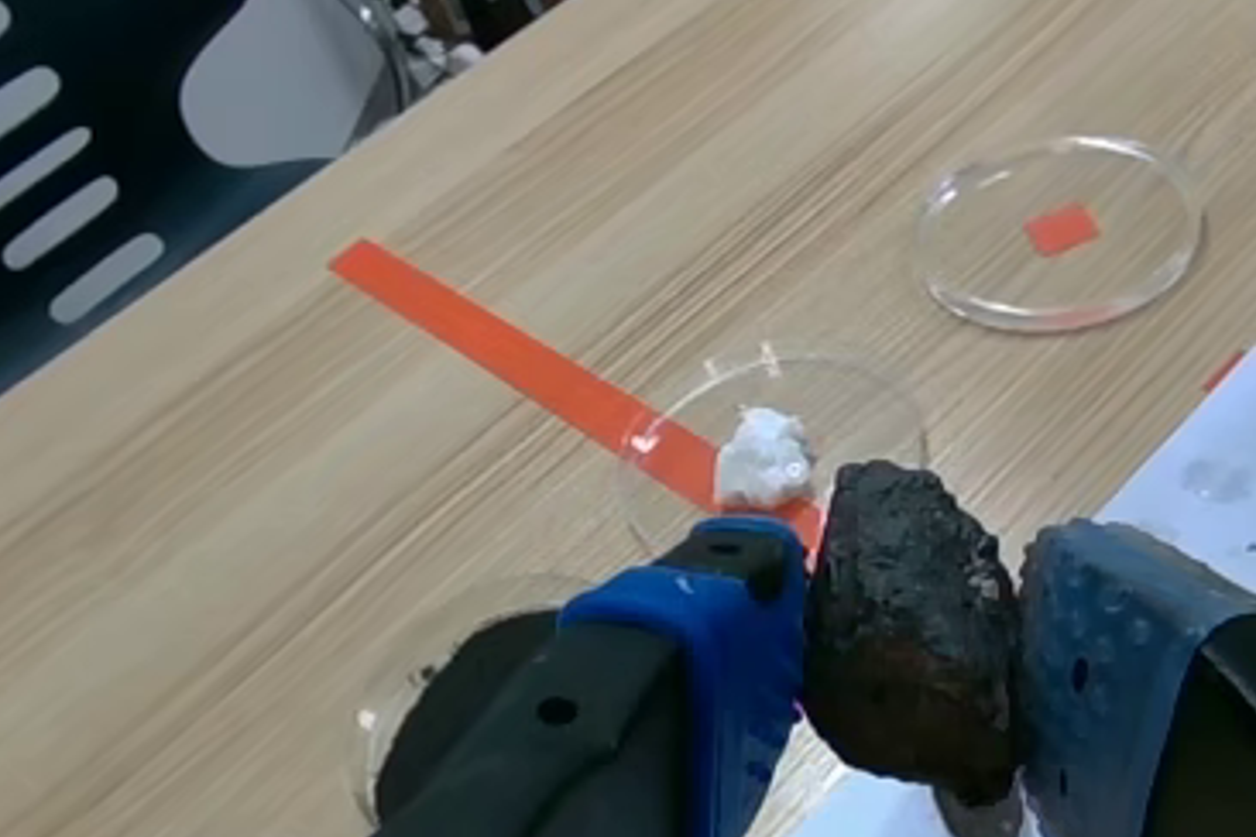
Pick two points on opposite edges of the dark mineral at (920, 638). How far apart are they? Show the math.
Real span ≈ 2.0 cm
Endpoints: (808, 638), (1017, 638)
Span in the image = 1017 − 808 = 209 px
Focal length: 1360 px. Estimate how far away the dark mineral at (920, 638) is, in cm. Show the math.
Depth = focal length × real span ÷ span in the image = 1360 × 2.0 ÷ 209 = 13.0 cm
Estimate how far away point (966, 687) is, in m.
0.128
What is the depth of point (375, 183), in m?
0.561
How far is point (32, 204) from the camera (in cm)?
106.2
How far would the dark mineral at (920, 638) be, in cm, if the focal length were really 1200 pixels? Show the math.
Depth = focal length × real span ÷ span in the image = 1200 × 2.0 ÷ 209 = 11.5 cm
